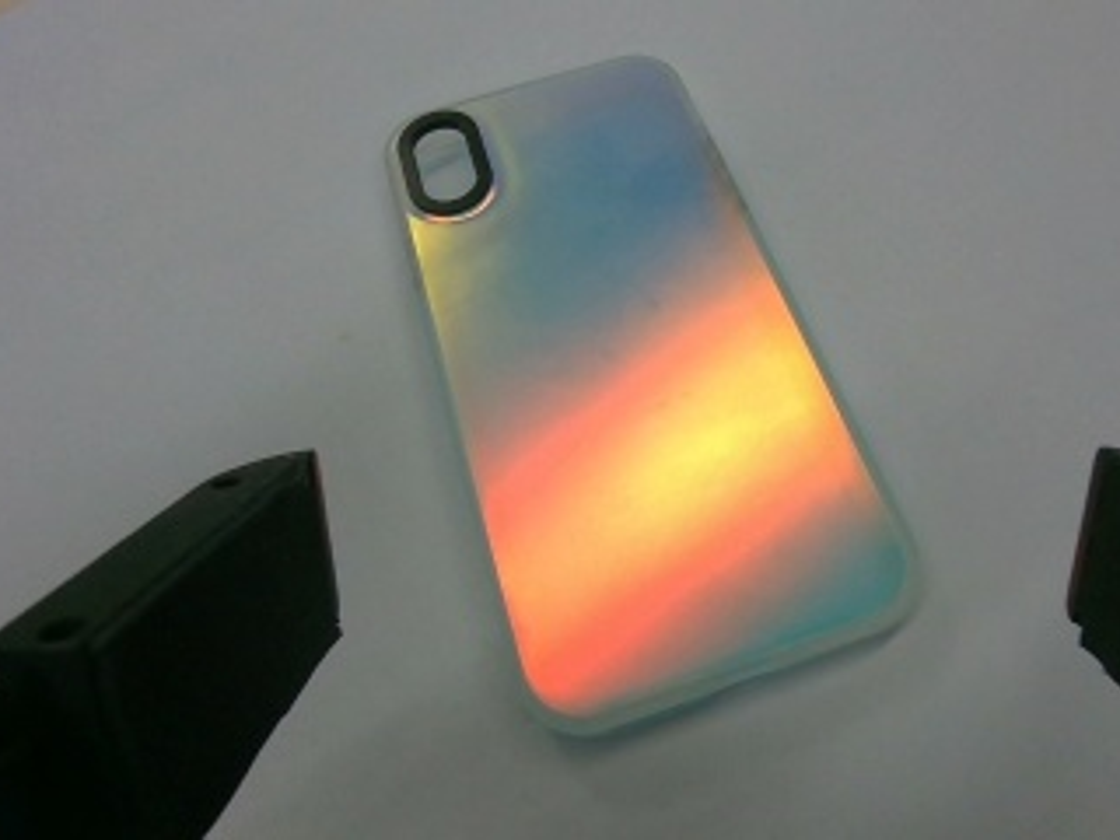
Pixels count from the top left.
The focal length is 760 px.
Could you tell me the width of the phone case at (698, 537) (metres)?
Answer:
0.075 m
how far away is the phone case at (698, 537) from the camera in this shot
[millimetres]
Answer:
148 mm
